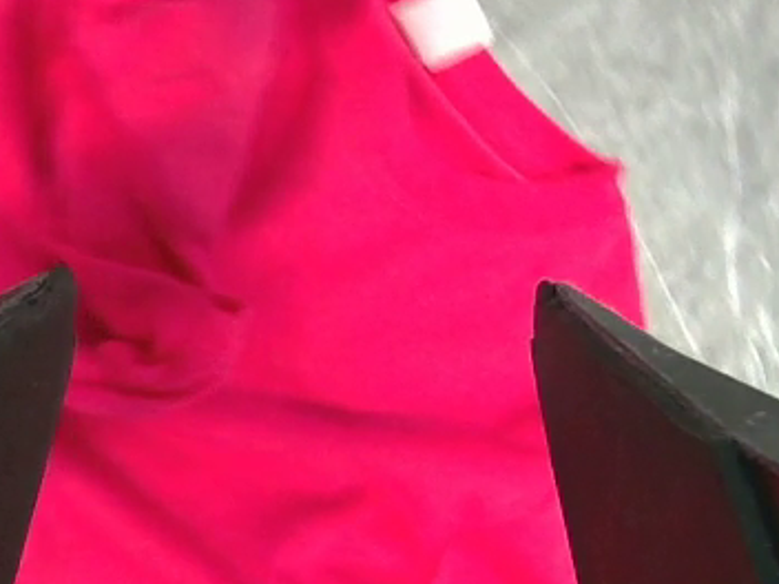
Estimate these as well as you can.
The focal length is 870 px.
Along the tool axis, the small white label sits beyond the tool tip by 7 inches.
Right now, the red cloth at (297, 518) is 6 inches from the gripper tips.
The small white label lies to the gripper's right.
